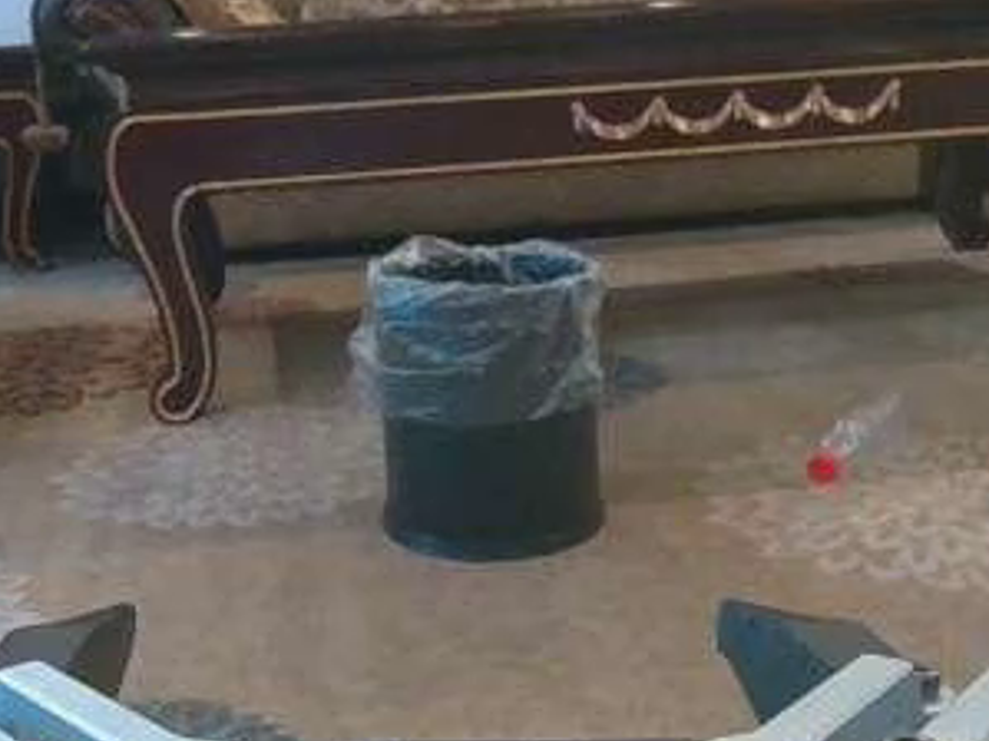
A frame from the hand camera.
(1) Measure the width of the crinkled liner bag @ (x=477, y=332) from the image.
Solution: About 0.23m.
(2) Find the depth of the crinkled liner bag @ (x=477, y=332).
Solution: Its depth is about 1.21m.
